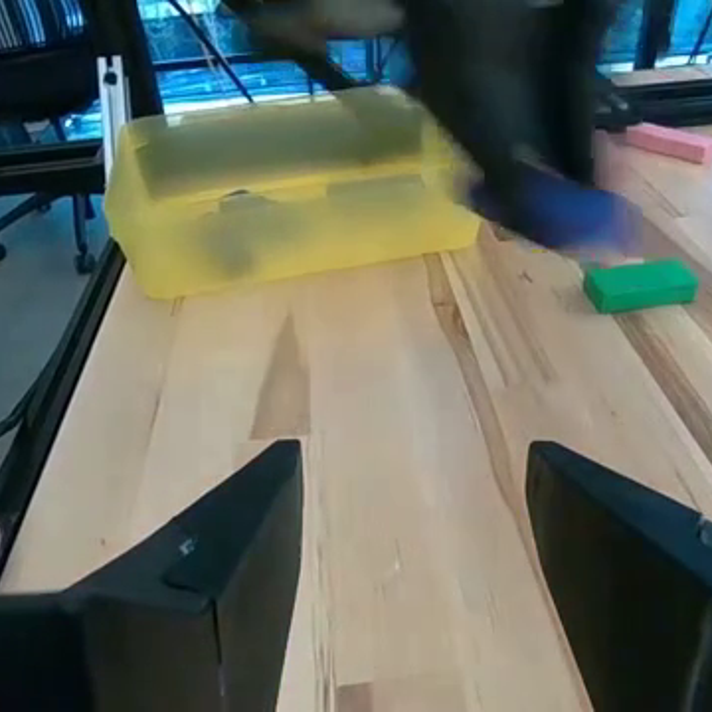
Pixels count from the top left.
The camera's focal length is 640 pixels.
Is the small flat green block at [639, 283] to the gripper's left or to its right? right
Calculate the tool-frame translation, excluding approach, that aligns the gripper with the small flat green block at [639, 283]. 5.9 inches right, then 1.5 inches down.
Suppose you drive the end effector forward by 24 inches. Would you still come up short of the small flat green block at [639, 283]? Nope.
